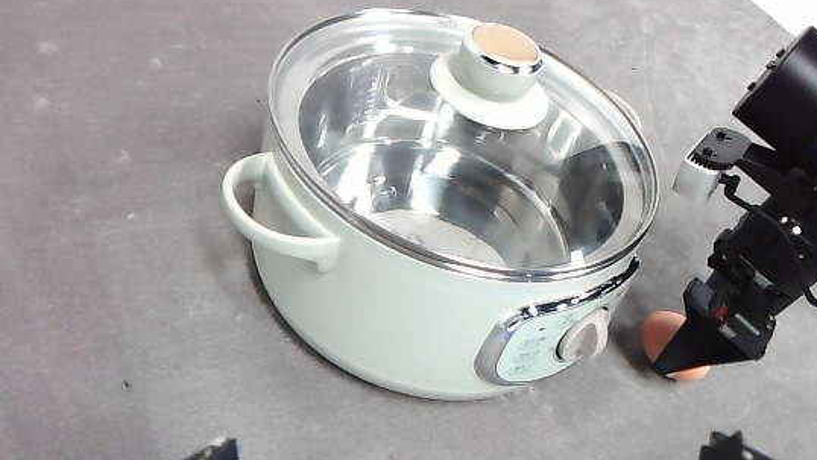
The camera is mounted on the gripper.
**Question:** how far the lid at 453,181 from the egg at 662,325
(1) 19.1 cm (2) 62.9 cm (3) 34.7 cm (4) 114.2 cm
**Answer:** (1) 19.1 cm

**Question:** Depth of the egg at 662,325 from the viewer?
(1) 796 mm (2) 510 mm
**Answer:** (2) 510 mm

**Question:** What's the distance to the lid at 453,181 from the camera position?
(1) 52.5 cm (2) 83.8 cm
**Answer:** (1) 52.5 cm

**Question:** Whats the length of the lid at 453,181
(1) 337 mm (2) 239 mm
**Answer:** (2) 239 mm

